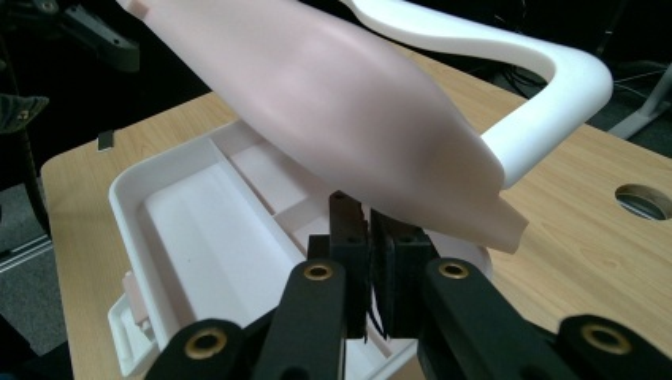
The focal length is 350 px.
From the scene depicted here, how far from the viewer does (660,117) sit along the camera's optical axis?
1422 millimetres

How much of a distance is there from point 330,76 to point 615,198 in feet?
1.365

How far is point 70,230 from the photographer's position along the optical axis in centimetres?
39.0

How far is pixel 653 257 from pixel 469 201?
339mm

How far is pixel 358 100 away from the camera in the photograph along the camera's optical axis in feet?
0.219

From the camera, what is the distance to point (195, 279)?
20.8 cm

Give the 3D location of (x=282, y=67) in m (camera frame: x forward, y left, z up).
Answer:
(0.072, 0.011, 0.026)

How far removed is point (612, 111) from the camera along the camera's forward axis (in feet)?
4.807

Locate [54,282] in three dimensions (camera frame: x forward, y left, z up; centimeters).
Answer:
(112.8, 92.6, -30.7)

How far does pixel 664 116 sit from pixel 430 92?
1943mm

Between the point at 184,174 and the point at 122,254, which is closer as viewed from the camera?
the point at 184,174

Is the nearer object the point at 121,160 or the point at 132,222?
the point at 132,222

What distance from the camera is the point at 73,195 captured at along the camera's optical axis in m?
0.432

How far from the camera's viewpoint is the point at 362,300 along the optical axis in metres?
0.078

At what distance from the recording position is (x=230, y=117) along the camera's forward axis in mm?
519

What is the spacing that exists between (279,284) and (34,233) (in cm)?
154.8

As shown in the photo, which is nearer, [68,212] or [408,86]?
[408,86]
